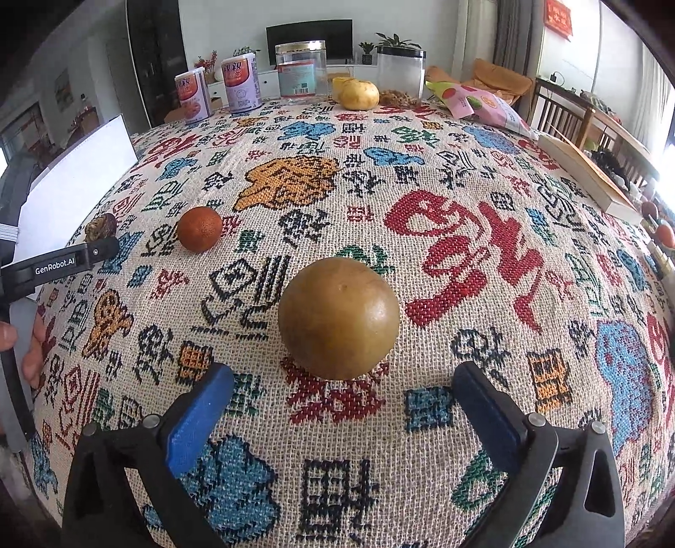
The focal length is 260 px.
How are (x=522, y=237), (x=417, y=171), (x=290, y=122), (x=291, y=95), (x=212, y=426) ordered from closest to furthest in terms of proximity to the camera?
1. (x=212, y=426)
2. (x=522, y=237)
3. (x=417, y=171)
4. (x=290, y=122)
5. (x=291, y=95)

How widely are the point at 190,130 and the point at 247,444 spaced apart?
500mm

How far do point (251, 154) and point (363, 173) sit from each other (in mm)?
138

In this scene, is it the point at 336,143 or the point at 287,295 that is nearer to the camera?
the point at 287,295

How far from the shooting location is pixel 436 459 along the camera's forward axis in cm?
8.6

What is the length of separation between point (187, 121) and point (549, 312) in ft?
2.07

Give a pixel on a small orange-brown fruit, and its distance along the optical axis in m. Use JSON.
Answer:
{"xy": [199, 230], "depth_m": 0.142}

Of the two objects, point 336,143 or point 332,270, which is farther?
point 336,143

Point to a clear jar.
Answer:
(302, 72)

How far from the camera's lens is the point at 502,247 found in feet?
0.52

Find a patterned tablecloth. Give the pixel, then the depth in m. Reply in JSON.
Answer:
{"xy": [464, 236], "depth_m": 0.162}

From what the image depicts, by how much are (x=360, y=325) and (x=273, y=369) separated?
53 mm

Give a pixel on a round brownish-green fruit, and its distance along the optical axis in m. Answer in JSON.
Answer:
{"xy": [338, 318], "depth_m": 0.083}

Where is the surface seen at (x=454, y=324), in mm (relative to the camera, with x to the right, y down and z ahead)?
(58, 17, 124)

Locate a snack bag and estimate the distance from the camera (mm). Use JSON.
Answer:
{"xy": [481, 103], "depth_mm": 303}

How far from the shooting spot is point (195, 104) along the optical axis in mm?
354

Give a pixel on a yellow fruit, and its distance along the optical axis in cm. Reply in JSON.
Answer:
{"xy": [360, 95], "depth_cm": 31.0}

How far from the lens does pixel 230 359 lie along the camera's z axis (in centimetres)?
11.5

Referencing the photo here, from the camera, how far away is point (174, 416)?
0.208ft

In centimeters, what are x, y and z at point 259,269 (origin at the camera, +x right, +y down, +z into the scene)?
(-4.8, -1.3, 14.8)

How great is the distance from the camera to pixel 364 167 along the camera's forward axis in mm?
204

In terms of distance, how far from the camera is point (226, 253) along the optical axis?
0.15 meters

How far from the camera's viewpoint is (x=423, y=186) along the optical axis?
19.5 centimetres
